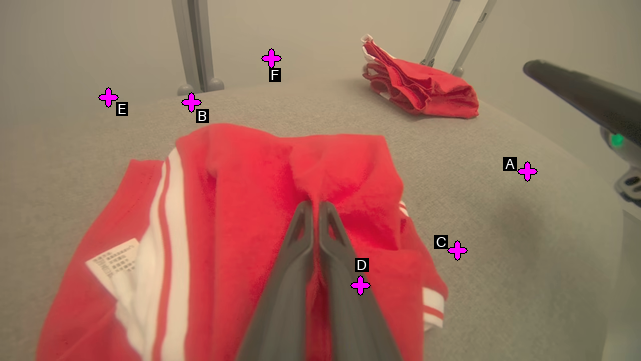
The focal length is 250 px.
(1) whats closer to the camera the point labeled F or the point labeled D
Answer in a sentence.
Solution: Of the two, the point labeled F and the point labeled D, the one nearest the camera is the point labeled D.
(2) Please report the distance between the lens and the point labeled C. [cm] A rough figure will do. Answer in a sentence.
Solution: The distance between the camera and the point labeled C comes out to 20 cm.
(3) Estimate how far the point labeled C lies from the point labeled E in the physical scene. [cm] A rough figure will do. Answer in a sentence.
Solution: The straight-line distance between the point labeled E and the point labeled C is 66 cm.
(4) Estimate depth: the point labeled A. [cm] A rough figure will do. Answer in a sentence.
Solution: The scene depth at the point labeled A is 31 cm.
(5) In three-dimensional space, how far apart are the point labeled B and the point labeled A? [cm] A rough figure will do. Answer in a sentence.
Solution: A string stretched from the point labeled B to the point labeled A would measure 43 cm.
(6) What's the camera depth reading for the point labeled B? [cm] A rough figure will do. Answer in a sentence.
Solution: The z-distance from the camera to the point labeled B is 29 cm.
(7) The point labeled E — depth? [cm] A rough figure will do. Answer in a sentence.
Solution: Seen from the camera, the point labeled E lies at a depth of 49 cm.
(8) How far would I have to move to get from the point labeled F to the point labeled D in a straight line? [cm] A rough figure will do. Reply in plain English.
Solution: Straight-line distance, the point labeled F to the point labeled D: 73 cm.
